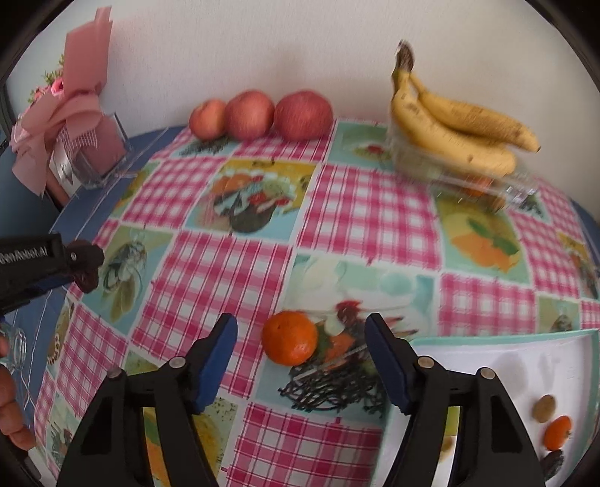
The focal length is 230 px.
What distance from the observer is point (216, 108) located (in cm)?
27.9

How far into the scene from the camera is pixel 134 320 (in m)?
0.169

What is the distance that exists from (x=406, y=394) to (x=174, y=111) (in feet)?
1.794

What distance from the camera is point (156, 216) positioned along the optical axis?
233 mm

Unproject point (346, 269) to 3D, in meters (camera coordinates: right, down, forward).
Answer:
(0.037, 0.009, 0.175)

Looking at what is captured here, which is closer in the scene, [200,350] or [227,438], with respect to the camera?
[200,350]

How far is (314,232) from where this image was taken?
195 mm

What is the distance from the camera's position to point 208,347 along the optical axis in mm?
82

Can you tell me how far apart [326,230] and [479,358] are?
0.169m

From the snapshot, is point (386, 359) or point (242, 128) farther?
point (242, 128)

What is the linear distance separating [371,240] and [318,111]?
0.180m

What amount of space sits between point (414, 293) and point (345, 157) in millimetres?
181

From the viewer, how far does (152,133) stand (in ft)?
1.290

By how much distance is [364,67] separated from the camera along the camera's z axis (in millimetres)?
235

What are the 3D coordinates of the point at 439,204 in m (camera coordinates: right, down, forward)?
(0.146, -0.055, 0.203)

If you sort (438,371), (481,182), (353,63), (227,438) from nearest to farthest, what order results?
(438,371) < (227,438) < (481,182) < (353,63)

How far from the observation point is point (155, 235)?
218 mm
